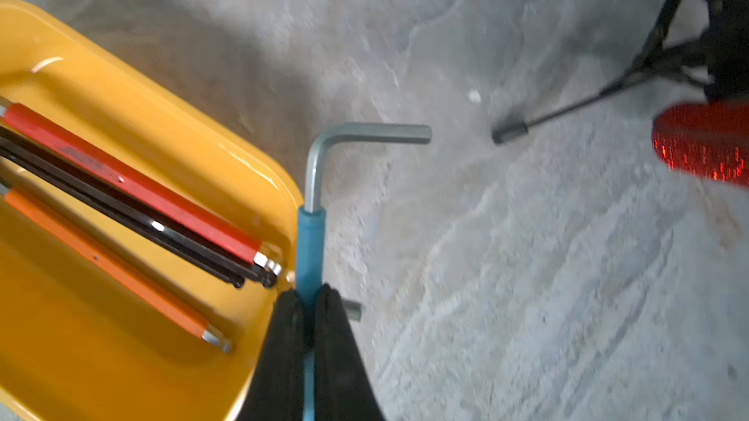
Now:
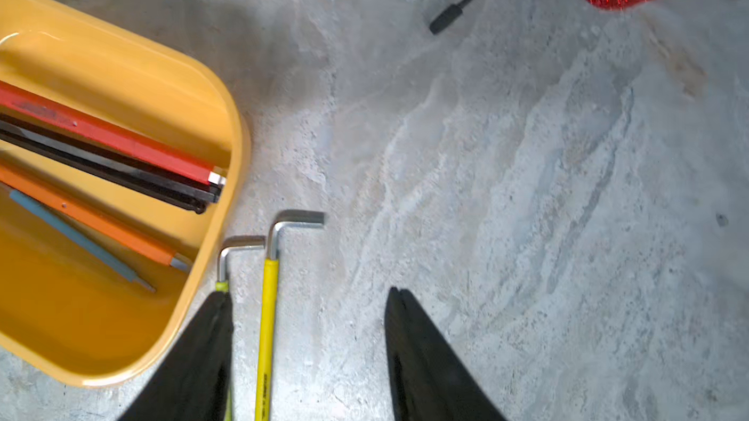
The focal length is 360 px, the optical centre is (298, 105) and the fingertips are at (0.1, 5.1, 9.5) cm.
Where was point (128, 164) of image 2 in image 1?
[170, 228]
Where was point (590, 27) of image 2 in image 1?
[644, 165]
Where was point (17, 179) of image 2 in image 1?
[48, 220]
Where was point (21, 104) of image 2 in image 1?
[64, 149]
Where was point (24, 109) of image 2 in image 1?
[66, 154]
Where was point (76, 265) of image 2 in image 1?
[99, 317]
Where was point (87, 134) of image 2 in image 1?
[131, 191]
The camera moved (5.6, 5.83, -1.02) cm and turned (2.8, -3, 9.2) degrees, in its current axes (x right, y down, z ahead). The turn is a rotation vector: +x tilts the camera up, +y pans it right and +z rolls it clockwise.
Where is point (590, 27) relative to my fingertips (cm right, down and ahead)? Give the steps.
Match in image 1: (644, 165)
Lens distortion: small
Without the rotation = (644, 165) rotated by (-2.8, 3, -9.2) degrees = (691, 126)
Shift in x = 691 - 590 = 101 px
Pixels from centre = 691 - 298 = 393 px
Depth = (focal length * move right - pixels from centre * move ahead) / shift = (360 * 5.6 - 393 * (-1.02)) / 101 = (2016 - (-400.86)) / 101 = 2416.86 / 101 = 23.9 cm
Right of the camera: about 19.4 cm
Down from the camera: about -4.8 cm
From the fingertips = (right, down, depth) - fingertips = (19.4, -4.8, 23.9) - (0.1, 5.1, 9.5) = (19.3, -9.9, 14.4) cm
Between the fingers? no
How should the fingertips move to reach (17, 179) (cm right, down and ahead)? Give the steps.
Match in image 1: (48, 220)
Lens distortion: small
Without the rotation = (48, 220) rotated by (-2.8, 3, -9.2) degrees = (93, 272)
Shift in y = 272 - 179 = 93 px
Pixels from centre = 272 - 105 = 167 px
Depth = (focal length * move down - pixels from centre * move ahead) / shift = (360 * 5.83 - 167 * (-1.02)) / 93 = (2098.8 - (-170.34)) / 93 = 2269.14 / 93 = 24.4 cm
Right of the camera: about -19.2 cm
Down from the camera: about 4.7 cm
From the fingertips = (right, down, depth) - fingertips = (-19.2, 4.7, 24.4) - (0.1, 5.1, 9.5) = (-19.3, -0.4, 14.9) cm
Between the fingers? no
